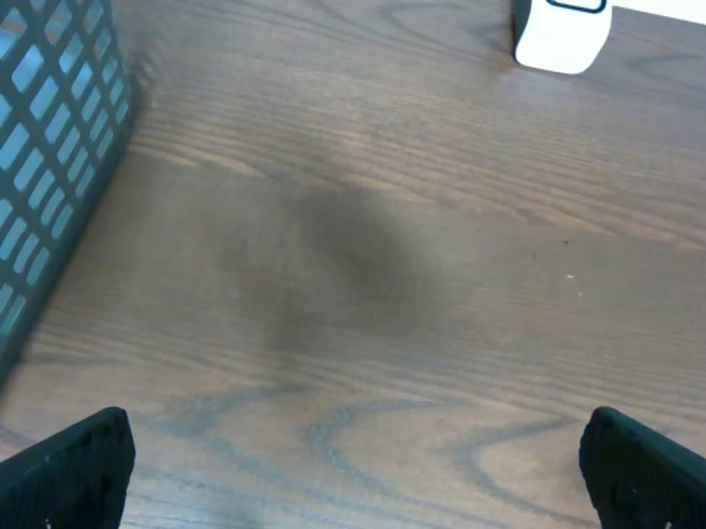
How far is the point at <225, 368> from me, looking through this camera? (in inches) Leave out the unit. 14.3
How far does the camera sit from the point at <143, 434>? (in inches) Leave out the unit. 13.3
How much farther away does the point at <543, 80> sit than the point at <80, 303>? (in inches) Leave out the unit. 6.6
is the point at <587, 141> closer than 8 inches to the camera no
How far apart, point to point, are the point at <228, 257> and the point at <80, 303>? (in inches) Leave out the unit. 4.6
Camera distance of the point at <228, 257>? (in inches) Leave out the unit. 15.7
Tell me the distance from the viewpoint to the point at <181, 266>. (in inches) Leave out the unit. 15.4
